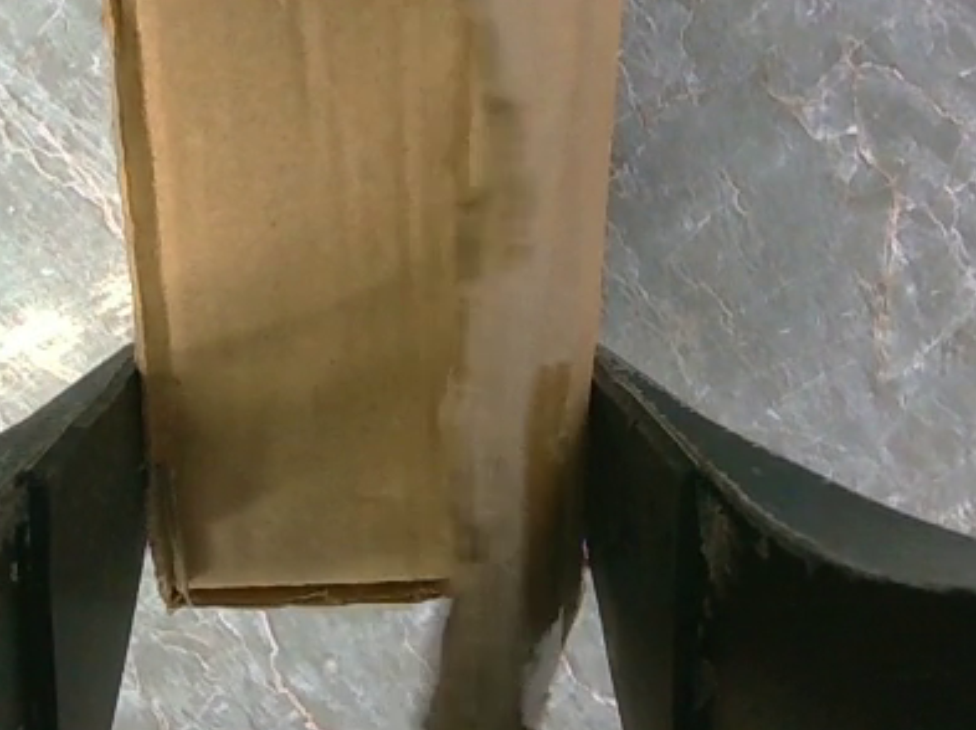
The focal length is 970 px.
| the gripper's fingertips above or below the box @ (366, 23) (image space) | below |
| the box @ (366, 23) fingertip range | 0.05 m |
